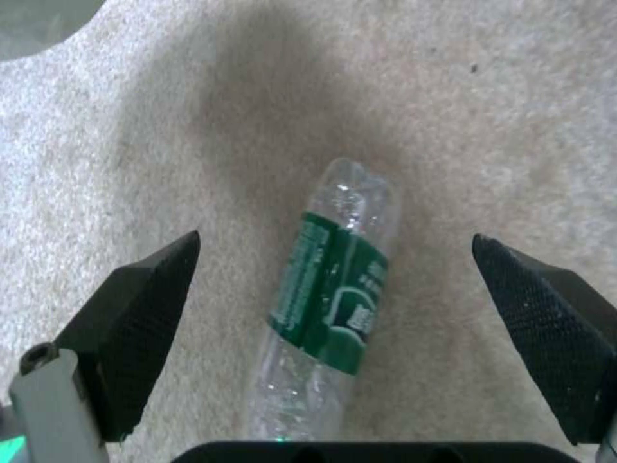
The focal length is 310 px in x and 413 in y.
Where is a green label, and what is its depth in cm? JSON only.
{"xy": [324, 312], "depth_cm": 16.2}
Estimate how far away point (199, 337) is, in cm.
23.5
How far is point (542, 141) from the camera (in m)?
0.20
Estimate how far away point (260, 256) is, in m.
0.23
